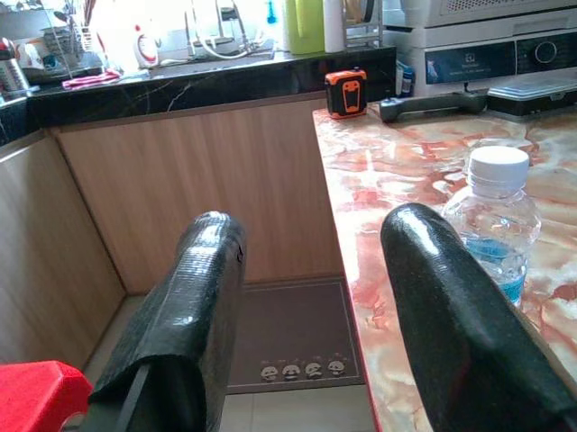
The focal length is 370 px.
Q1. distance from camera to point (361,215)?
A1. Around 16.7 inches.

Q2. How far from the camera would you say point (169,93) is?
A2. Around 42.6 inches.

Q3. Looking at this photo, what's the depth of point (382,148)?
A3. Around 24.0 inches.

Q4. i need the depth for point (13,295)
A4. Around 36.8 inches.

Q5. If you measured straight from point (389,257) to point (382,148) with a ruler, what would you get?
A5. Around 21.0 inches.

Q6. How far is point (518,271) from me, looking through this camera?
A6. Around 8.6 inches.

Q7. What's the camera depth reading for point (176,198)?
A7. Around 49.1 inches.

Q8. how far away is point (389,257) from the camera in this shot
A8. Around 4.2 inches.

